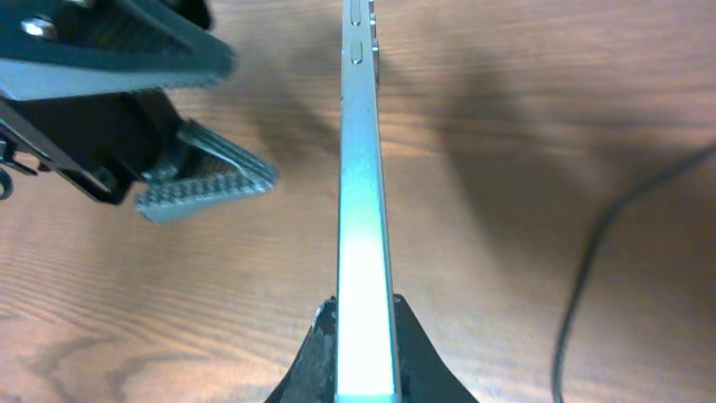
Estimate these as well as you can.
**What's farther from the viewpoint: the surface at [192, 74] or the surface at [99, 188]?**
The surface at [99, 188]

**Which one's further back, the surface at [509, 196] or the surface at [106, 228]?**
The surface at [106, 228]

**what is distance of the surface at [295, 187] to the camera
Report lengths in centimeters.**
Approx. 32.8 centimetres

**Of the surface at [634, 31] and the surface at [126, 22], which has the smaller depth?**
The surface at [126, 22]

